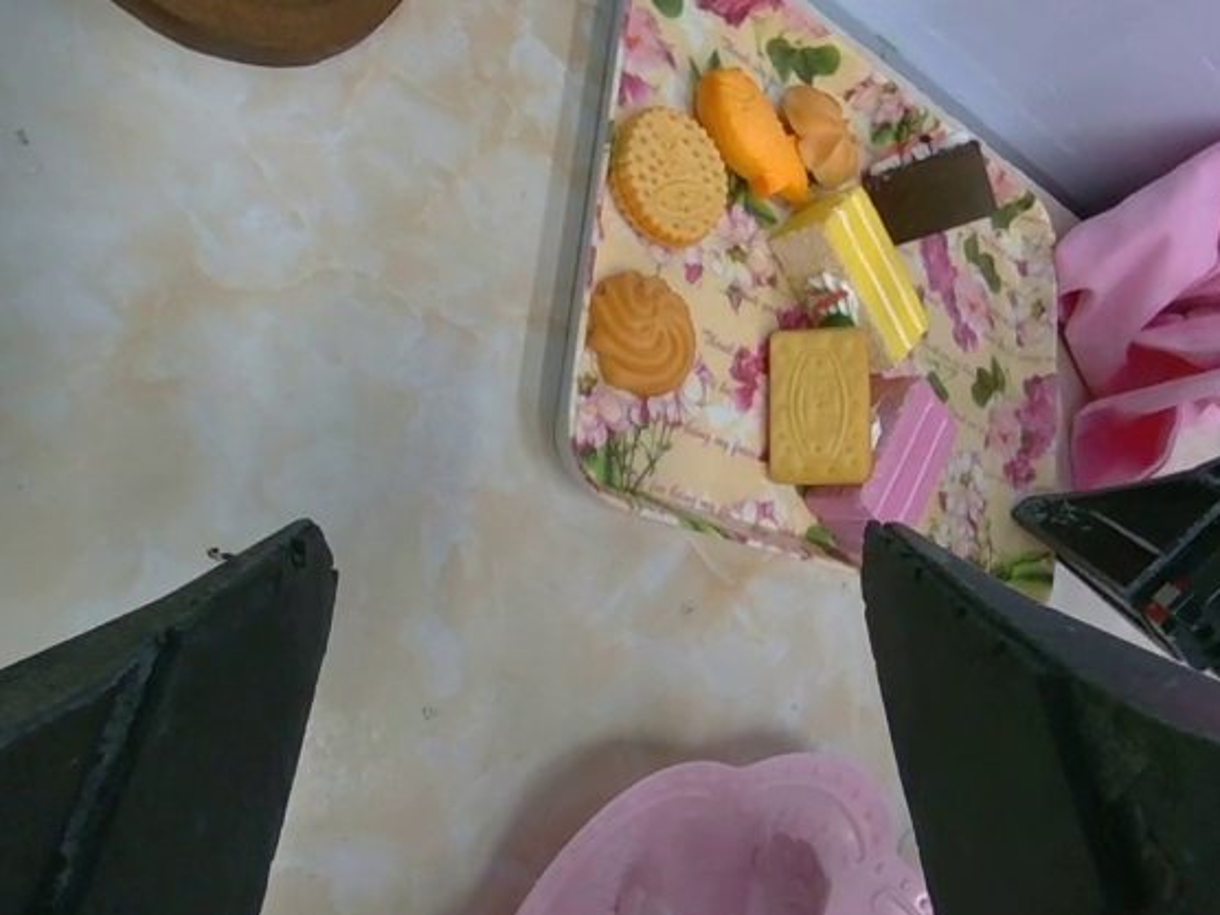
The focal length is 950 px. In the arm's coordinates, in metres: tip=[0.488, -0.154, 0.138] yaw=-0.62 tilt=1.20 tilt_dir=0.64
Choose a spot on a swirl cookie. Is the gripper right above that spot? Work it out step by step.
Swirl cookie: pixel (639, 332)
Going straight down, the gripper lands at: (307, 580)
Offset right in the image ≈ 0.097 m
Offset up in the image ≈ 0.081 m
Image right, in the arm's axes = (cos(yaw), sin(yaw)) = (cos(-0.62), sin(-0.62)) = (0.814, -0.581)
Image up, in the arm's axes = (-sin(yaw), cos(yaw)) = (0.581, 0.814)
Move = offset right × image right + offset up × image up = 0.097 × (0.814, -0.581) + 0.081 × (0.581, 0.814) = (0.126, 0.010) m
Goal = tip + move = (0.488, -0.154) + (0.126, 0.010) = (0.614, -0.144) m
Length of the move = √(0.126² + 0.010²) = 0.126 m
Lined up (within 0.02 m)? 0.126 ≥ 0.02, so no
